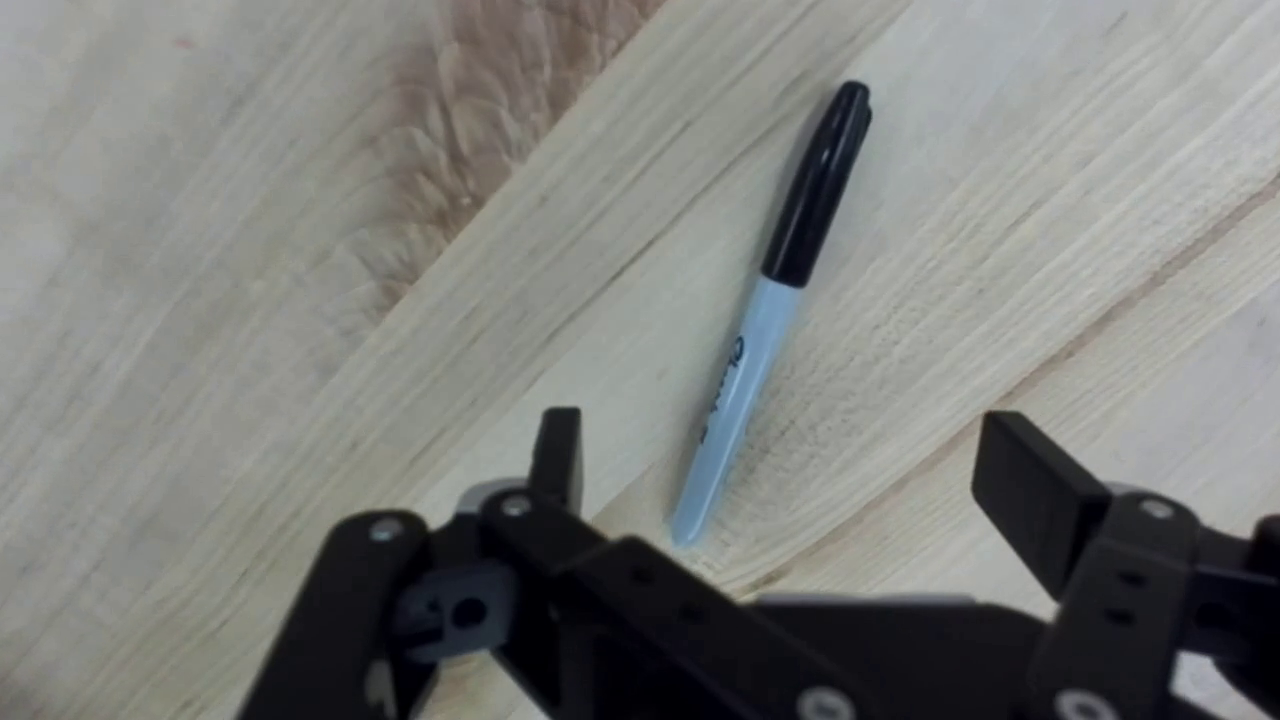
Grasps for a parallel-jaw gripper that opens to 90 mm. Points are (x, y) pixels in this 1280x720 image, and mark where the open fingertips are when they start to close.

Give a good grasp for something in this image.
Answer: [[696, 319], [812, 354]]

